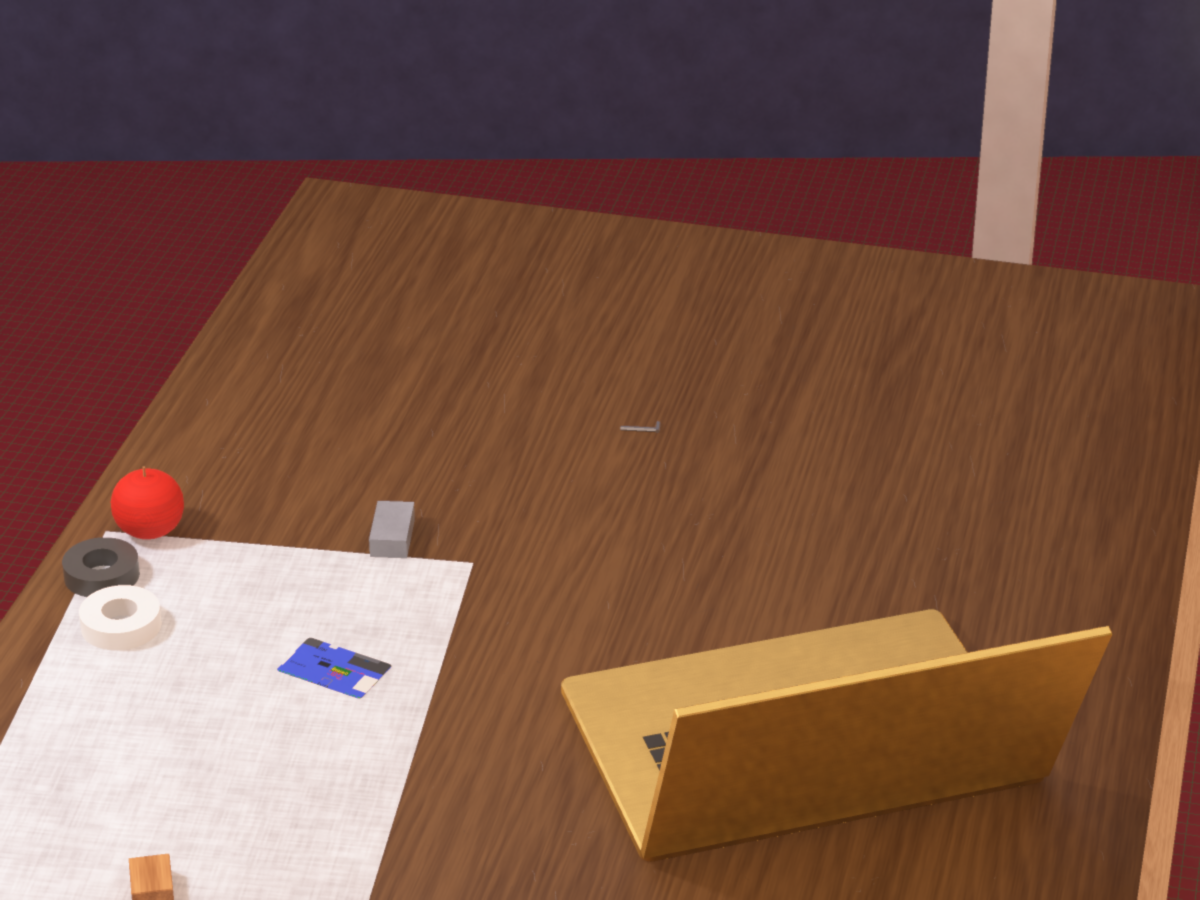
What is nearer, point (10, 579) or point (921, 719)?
point (921, 719)

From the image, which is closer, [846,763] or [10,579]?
[846,763]

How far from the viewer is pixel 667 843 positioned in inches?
93.74

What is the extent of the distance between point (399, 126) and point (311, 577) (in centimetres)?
235.2

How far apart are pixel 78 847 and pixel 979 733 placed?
2.384ft

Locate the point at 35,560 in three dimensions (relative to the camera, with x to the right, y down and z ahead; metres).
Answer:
(-0.762, 0.149, 4.054)

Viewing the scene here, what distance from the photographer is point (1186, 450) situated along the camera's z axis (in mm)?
2897

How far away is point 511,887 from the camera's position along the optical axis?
2374mm

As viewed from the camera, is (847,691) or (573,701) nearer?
(847,691)

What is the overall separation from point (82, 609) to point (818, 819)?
690 mm

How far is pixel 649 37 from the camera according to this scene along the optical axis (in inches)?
192.72

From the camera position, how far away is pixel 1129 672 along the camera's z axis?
2.606m

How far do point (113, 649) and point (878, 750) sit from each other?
704 millimetres

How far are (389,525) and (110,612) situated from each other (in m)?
0.268

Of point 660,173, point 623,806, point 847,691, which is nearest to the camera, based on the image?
point 847,691

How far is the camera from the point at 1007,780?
8.077ft

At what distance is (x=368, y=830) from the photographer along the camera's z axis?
2.430 meters

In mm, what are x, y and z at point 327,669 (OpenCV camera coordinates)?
(-237, 191, 2605)

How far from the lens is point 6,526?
4.121m

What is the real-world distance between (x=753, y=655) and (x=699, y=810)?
28.1 centimetres

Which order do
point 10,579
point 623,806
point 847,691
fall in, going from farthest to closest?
point 10,579 > point 623,806 > point 847,691

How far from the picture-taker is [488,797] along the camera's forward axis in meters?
2.465

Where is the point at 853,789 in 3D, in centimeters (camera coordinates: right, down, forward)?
(20.2, 27.1, 239.6)
